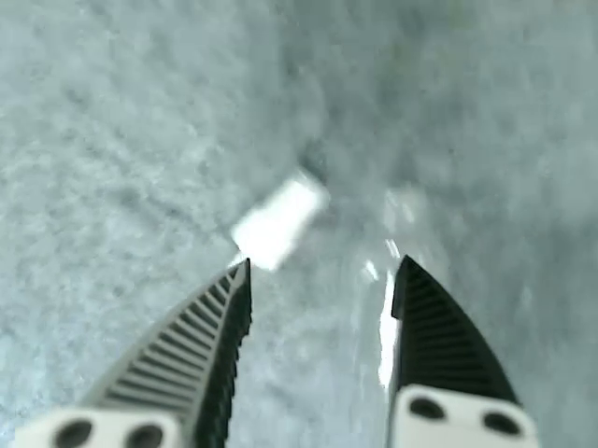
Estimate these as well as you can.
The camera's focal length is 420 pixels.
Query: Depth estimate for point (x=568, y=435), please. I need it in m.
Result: approximately 0.208 m
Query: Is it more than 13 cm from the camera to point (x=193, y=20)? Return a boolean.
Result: true
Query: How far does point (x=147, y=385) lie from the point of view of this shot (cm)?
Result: approximately 8.4 cm
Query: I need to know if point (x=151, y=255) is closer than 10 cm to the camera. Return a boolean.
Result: false
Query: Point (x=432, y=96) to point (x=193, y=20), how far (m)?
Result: approximately 0.100 m
